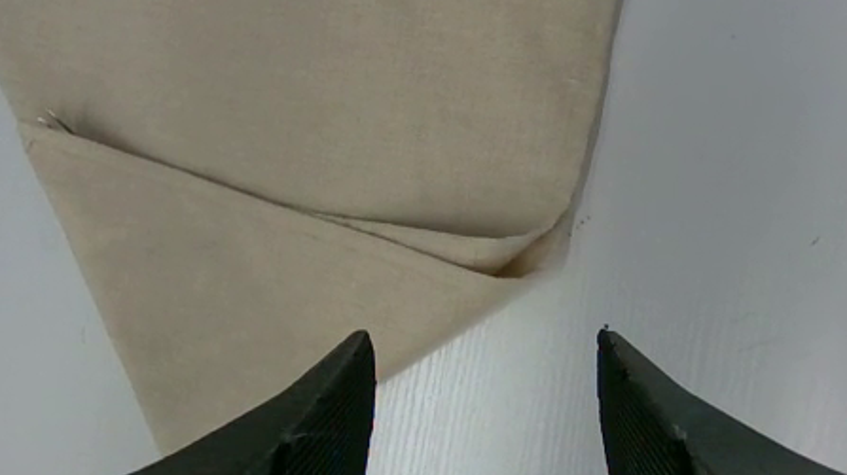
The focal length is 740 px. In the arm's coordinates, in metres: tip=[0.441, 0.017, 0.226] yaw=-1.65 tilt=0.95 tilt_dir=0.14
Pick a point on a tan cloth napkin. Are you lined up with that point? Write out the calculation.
Tan cloth napkin: at (304, 137)
Where the gripper would land if lowered straight down: (619, 305)
Gap right in the image ≈ -0.170 m
Gap up in the image ≈ 0.092 m
Image right, in the arm's axes = (cos(yaw), sin(yaw)) = (cos(-1.65), sin(-1.65)) = (-0.079, -0.997)
Image up, in the arm's axes = (-sin(yaw), cos(yaw)) = (0.997, -0.079)
Move = gap right × image right + gap up × image up = -0.170 × (-0.079, -0.997) + 0.092 × (0.997, -0.079) = (0.105, 0.162) m
New position = tip + move = (0.441, 0.017) + (0.105, 0.162) = (0.546, 0.179) m
Distance to move = √(0.105² + 0.162²) = 0.193 m
Lined up (within 0.02 m)? 0.193 ≥ 0.02, so no
